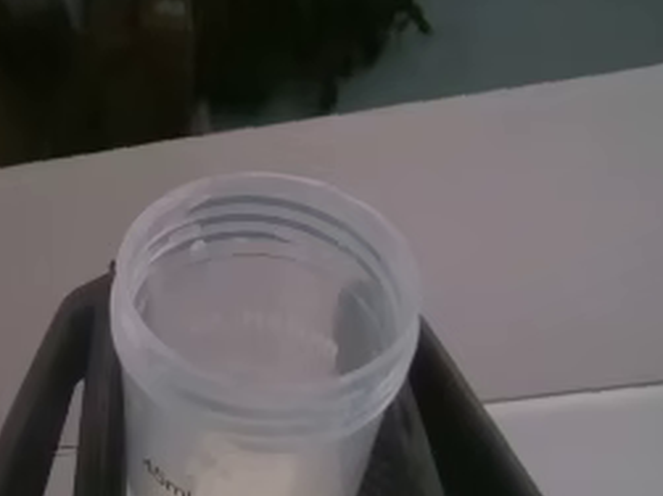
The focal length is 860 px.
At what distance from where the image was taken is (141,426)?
0.097 meters

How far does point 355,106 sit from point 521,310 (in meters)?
2.759

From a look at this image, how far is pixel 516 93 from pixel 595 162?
0.135m

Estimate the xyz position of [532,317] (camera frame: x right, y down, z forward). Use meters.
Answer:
(0.253, 0.094, 1.178)

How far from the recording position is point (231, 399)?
90 millimetres

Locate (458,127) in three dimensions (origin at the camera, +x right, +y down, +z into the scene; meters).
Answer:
(0.157, -0.153, 1.195)

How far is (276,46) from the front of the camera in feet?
12.096

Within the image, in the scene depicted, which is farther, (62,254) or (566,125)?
(566,125)

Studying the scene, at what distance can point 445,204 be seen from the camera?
1181 mm

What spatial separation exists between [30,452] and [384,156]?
3.622 ft

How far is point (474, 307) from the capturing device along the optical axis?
117.1 centimetres

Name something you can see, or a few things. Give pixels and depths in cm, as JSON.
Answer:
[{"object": "tube", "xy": [249, 470], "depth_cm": 9.7}]

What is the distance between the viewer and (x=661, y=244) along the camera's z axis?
120.4 centimetres

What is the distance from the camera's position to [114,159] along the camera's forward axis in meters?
1.144

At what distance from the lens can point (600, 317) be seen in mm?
1187

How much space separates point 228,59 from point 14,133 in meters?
0.957

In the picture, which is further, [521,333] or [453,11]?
[453,11]

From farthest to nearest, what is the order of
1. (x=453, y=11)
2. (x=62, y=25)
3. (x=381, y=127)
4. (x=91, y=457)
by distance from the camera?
1. (x=453, y=11)
2. (x=62, y=25)
3. (x=381, y=127)
4. (x=91, y=457)
